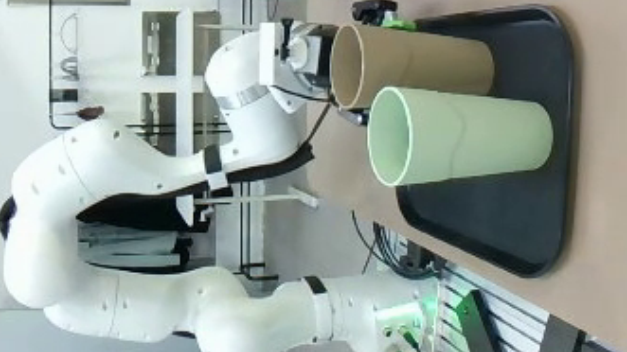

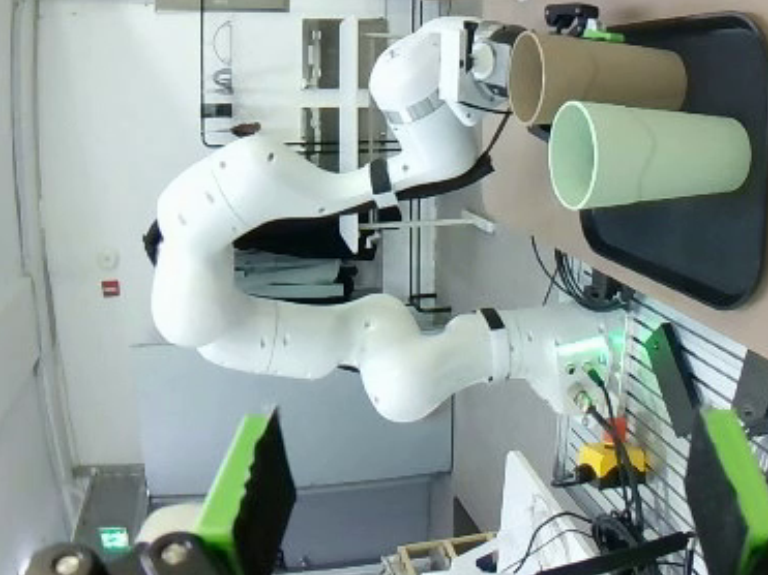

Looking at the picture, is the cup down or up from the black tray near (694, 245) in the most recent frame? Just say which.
up

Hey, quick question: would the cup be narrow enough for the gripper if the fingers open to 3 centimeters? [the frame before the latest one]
nope

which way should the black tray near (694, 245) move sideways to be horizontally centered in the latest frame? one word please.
left

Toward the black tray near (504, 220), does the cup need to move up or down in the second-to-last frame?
down

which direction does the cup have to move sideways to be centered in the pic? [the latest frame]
left

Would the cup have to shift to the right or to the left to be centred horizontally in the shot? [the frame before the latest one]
left

